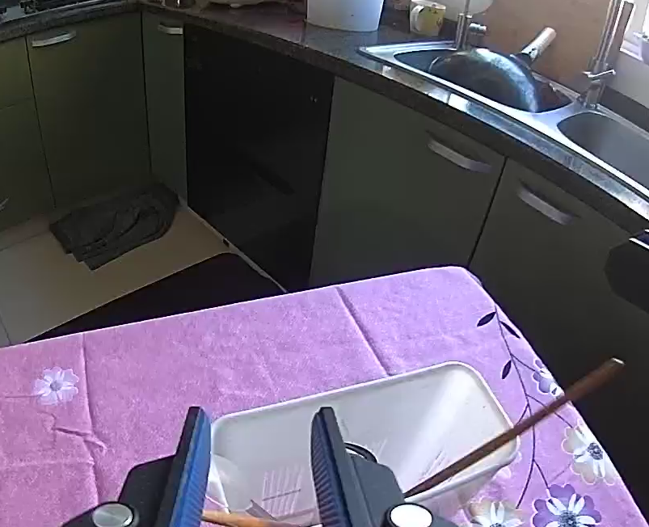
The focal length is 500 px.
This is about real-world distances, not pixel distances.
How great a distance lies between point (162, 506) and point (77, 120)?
1727 mm

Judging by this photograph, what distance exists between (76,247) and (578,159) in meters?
1.556

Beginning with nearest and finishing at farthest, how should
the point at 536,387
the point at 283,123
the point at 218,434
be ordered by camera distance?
the point at 218,434, the point at 536,387, the point at 283,123

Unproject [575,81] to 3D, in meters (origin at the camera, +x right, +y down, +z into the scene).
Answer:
(0.603, -0.434, 1.015)

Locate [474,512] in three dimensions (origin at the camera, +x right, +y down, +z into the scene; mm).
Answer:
(126, 194, 349)

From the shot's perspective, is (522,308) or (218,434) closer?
(218,434)

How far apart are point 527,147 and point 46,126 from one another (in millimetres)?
1447

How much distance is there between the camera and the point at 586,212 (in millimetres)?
693

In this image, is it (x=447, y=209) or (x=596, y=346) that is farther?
(x=447, y=209)

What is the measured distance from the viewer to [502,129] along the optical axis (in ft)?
2.478

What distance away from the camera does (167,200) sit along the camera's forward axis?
184.7cm

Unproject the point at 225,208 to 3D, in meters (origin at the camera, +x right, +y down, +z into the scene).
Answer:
(-0.313, -0.176, 1.554)

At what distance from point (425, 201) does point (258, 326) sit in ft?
1.854

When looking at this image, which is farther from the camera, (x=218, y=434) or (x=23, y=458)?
(x=23, y=458)

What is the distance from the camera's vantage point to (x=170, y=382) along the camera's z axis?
1.338 ft

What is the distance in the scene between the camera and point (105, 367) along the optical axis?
40.9 cm

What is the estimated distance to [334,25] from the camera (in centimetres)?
116.5

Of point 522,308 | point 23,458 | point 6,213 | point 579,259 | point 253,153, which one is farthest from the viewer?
point 6,213

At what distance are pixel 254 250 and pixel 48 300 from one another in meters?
0.689

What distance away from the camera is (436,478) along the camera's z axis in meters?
0.205

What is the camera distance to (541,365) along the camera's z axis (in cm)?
48.3

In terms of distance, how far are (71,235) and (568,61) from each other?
1671 millimetres

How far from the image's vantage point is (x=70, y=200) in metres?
1.661
